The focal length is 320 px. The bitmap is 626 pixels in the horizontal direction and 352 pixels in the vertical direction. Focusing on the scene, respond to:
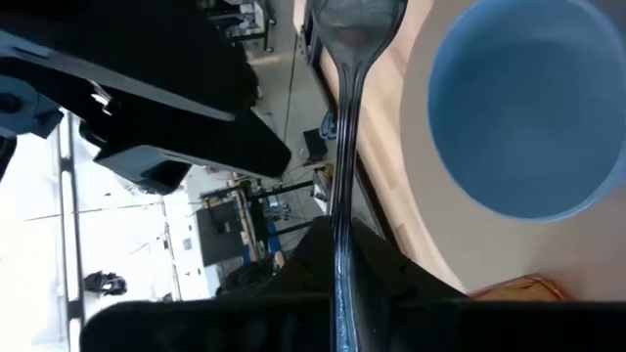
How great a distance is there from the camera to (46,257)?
8.712 feet

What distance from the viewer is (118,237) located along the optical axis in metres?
3.878

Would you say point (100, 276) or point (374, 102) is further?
point (100, 276)

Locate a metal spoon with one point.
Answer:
(342, 117)

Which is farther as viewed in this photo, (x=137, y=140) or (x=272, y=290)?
(x=137, y=140)

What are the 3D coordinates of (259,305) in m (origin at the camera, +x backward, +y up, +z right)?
(-0.036, -0.014, -0.006)

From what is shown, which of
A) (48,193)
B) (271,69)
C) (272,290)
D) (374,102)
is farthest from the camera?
(271,69)

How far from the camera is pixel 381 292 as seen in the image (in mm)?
65

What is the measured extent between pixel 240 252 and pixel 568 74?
3.552 m

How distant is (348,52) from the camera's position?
10.2cm

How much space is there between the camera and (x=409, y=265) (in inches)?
2.86

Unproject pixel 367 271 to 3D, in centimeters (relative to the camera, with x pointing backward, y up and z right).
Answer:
(-7.5, -2.2, 1.2)

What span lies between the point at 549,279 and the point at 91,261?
15.076 ft

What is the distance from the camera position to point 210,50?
71 millimetres

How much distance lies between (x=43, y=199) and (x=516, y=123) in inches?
141.64

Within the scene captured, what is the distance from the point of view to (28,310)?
2.531 m

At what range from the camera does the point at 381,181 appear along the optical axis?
557mm

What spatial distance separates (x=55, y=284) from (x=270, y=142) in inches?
135.14
